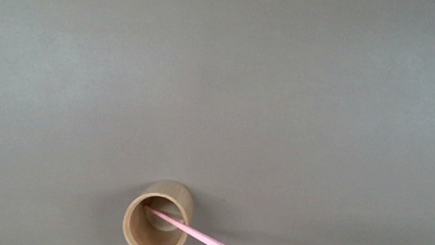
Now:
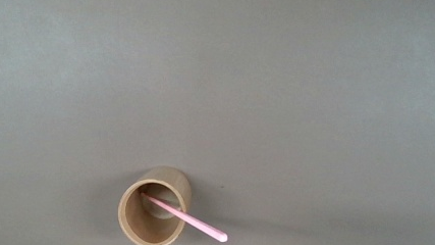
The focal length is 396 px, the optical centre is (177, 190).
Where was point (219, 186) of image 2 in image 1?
[220, 199]
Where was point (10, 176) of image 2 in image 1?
[18, 188]
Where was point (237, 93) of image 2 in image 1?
[238, 109]
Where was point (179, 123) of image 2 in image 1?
[182, 138]
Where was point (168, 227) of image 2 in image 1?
[171, 239]
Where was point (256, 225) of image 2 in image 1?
[256, 237]
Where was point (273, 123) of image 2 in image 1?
[273, 138]
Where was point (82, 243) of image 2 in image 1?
out of view
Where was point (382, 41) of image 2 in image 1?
[377, 60]
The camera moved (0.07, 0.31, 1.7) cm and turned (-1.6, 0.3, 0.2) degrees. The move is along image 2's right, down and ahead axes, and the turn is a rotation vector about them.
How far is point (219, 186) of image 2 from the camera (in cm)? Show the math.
Same point in image 1: (220, 199)
Lens distortion: small
Corrected for the turn = (220, 199) rotated by (1.6, -0.3, -0.2) degrees = (218, 188)
Disparity in y = 188 - 186 = 2 px, too small to triangulate
Depth by eye ≈ 57.3 cm
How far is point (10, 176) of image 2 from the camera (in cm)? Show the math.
Same point in image 1: (18, 188)
Lens distortion: small
Corrected for the turn = (18, 188) rotated by (1.6, -0.3, -0.2) degrees = (15, 177)
Disparity in x = 15 - 10 = 5 px, too small to triangulate
Depth by eye ≈ 59.3 cm
